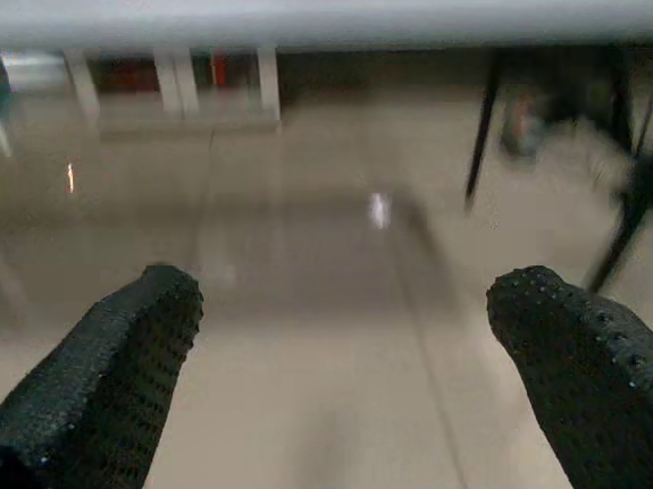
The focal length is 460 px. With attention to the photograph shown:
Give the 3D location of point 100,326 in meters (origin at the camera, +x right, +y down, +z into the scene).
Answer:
(-0.034, 0.012, 0.069)

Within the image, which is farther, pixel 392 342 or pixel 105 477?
pixel 392 342

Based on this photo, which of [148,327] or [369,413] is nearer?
[148,327]

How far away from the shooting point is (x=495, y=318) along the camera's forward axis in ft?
0.34

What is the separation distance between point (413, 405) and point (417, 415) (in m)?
0.02

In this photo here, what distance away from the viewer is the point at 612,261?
0.76 meters

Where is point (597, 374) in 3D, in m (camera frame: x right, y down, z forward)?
(0.041, 0.020, 0.070)

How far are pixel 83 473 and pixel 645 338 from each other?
8.1cm

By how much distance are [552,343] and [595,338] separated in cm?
1.2

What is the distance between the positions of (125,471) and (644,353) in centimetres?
7.7

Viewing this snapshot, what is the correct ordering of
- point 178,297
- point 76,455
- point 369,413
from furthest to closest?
point 369,413, point 178,297, point 76,455

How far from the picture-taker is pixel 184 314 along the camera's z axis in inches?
3.66

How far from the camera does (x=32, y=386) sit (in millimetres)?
60

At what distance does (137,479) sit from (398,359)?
88.7cm

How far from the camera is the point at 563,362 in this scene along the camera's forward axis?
7.9 cm

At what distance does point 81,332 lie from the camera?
6.8 centimetres

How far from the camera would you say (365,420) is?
83.5 cm

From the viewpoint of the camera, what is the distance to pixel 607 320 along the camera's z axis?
0.07 meters

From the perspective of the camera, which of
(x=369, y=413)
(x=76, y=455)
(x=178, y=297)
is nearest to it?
(x=76, y=455)

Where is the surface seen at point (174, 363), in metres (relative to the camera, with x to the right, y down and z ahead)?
(-0.029, 0.023, 0.087)

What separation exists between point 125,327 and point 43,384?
13mm

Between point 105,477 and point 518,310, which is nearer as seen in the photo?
point 105,477

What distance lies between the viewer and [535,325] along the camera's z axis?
0.09m
